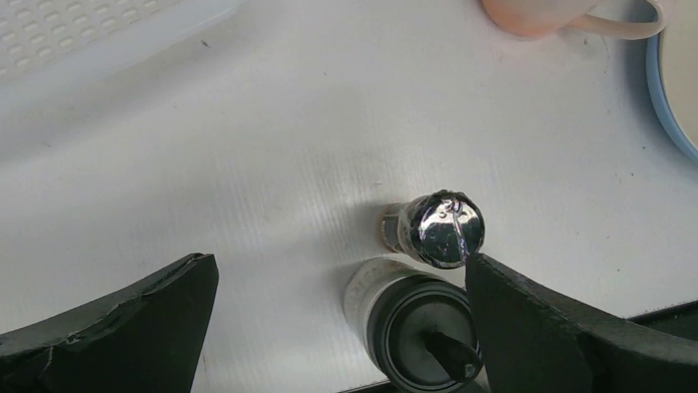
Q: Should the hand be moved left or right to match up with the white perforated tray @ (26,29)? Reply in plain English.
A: Measured against the claw, the white perforated tray lies left.
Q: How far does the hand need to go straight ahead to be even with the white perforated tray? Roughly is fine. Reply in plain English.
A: Looking down the gripper's axis, the fingertips are behind the white perforated tray by 8 inches.
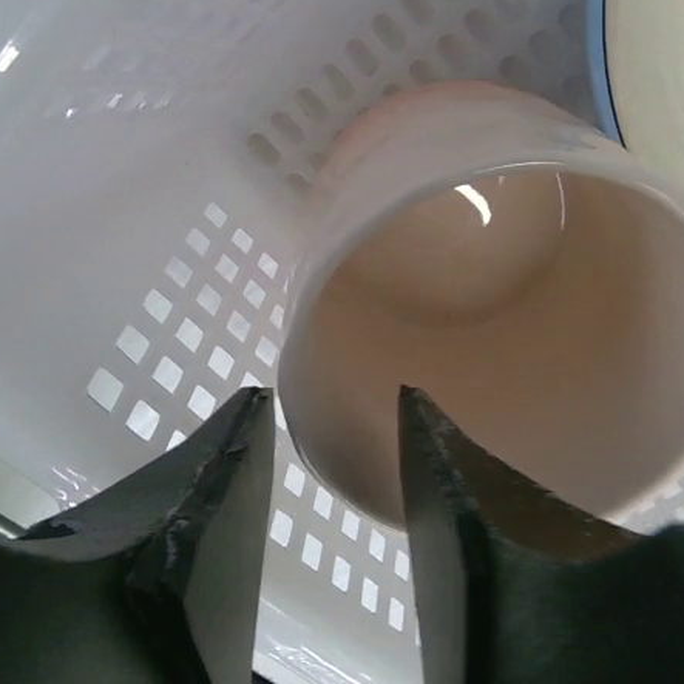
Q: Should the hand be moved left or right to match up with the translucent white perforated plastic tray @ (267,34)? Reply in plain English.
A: Measured against the claw, the translucent white perforated plastic tray lies left.
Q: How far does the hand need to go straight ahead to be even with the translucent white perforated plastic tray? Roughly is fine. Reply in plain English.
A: Looking down the gripper's axis, the fingertips are behind the translucent white perforated plastic tray by 4 inches.
